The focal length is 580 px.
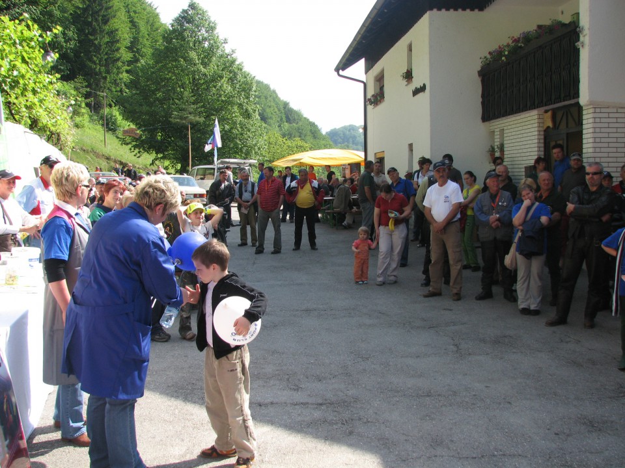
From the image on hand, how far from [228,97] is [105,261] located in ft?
150

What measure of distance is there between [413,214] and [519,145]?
3418mm

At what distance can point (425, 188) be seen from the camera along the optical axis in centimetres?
1042

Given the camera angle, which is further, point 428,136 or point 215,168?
point 215,168

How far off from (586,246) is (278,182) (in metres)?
7.60

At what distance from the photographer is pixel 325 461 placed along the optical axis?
3.61 metres

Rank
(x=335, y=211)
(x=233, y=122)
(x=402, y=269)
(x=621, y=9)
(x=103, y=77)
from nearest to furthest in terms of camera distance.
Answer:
(x=621, y=9), (x=402, y=269), (x=335, y=211), (x=233, y=122), (x=103, y=77)

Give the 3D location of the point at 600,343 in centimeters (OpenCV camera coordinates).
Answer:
(302, 115, 603)

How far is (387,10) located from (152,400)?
14481 millimetres

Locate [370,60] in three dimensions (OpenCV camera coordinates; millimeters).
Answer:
(2255, -6817, 22531)

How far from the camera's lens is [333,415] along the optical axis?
4.30 metres

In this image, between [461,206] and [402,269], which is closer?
[461,206]

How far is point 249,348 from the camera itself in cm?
596

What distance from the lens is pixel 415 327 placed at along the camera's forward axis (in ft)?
22.3

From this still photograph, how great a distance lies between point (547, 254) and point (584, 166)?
8.85 ft

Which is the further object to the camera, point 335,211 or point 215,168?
point 215,168

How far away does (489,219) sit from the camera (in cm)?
796

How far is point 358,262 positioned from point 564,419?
17.7 ft

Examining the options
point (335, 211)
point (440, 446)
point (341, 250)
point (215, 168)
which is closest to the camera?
point (440, 446)

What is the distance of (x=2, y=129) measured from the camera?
28.9 ft

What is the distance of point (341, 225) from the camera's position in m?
18.3

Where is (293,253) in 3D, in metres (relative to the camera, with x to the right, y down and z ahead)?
(-0.43, 0.44, 12.87)

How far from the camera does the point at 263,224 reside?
13133 mm
